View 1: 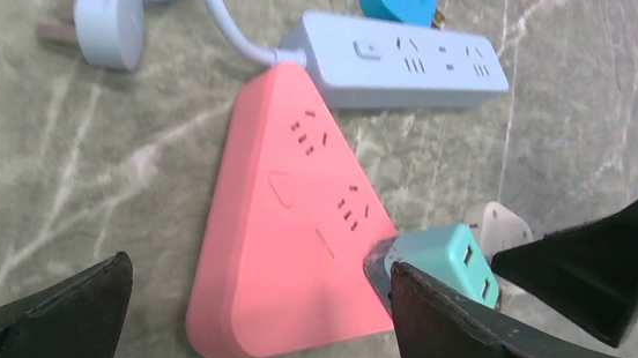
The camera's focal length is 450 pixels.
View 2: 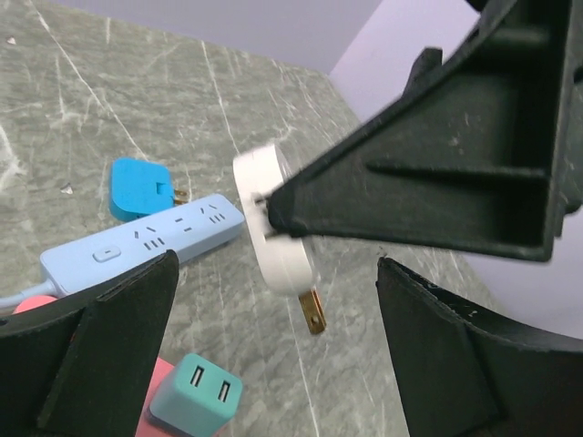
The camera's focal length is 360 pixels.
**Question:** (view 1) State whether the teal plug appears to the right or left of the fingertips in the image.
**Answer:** right

